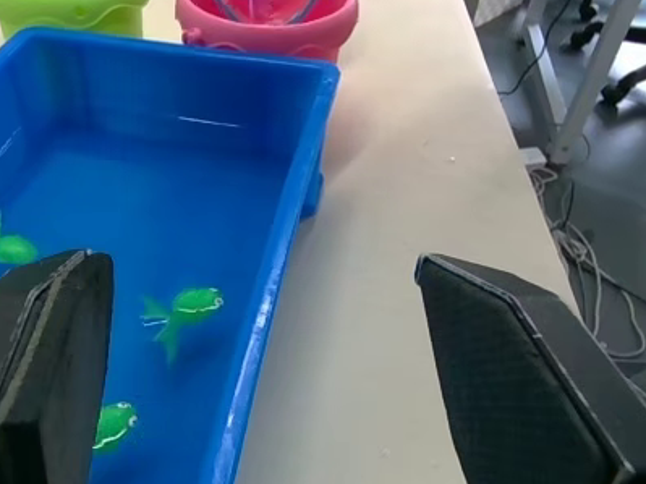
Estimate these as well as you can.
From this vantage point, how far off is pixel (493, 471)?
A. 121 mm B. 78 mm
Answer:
B.
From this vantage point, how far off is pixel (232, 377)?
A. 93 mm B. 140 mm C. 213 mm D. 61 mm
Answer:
C.
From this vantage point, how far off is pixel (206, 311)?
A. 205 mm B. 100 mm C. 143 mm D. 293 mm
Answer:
D.
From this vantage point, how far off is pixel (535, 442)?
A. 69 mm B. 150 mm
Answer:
A.
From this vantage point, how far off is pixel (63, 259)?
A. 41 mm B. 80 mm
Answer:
B.
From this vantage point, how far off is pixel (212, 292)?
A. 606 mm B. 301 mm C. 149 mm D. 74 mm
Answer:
B.
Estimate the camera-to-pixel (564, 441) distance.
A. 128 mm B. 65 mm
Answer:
B.
